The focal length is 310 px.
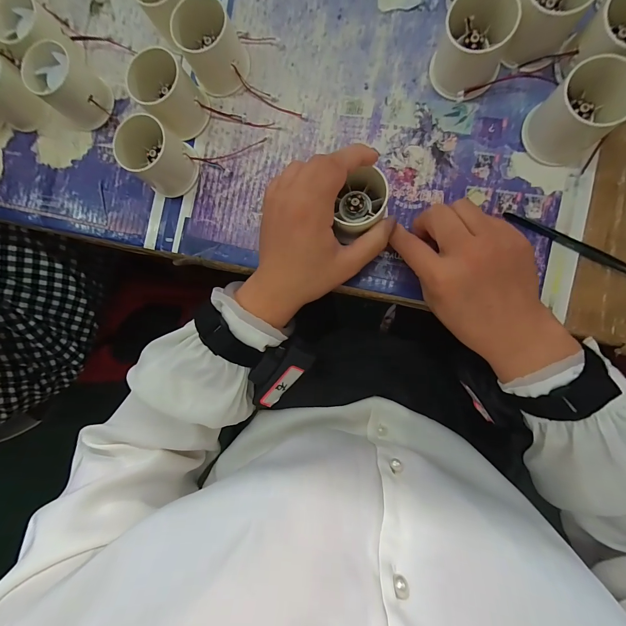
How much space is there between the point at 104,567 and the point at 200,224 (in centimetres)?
26.6

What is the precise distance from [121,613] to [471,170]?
38.1 cm

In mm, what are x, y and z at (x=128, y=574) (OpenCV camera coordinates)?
(-98, 139, 166)

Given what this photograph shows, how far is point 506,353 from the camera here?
226mm

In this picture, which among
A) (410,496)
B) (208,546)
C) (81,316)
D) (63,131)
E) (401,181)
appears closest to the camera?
(208,546)

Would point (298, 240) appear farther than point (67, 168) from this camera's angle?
No

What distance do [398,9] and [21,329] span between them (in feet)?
2.028

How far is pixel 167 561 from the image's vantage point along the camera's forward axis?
17.2 centimetres

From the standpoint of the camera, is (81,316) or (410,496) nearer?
(410,496)

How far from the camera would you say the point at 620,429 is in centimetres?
20.8

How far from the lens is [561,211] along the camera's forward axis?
263 mm

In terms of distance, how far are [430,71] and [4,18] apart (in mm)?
407

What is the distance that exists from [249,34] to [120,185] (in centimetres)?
20.0

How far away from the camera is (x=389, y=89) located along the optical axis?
11.26 inches

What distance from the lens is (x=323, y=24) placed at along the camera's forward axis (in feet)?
0.971

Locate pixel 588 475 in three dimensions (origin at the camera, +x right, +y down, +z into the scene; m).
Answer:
(0.197, 0.117, 0.223)

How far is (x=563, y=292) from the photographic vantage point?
0.261 meters

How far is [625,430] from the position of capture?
207 millimetres

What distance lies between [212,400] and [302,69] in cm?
32.1

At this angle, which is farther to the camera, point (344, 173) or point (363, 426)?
point (363, 426)

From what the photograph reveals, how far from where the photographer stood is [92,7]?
331 millimetres

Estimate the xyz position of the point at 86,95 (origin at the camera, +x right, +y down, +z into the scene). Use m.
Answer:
(-0.221, -0.212, 0.304)

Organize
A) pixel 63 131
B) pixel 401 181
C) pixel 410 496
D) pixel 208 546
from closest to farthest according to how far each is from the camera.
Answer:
1. pixel 208 546
2. pixel 410 496
3. pixel 401 181
4. pixel 63 131
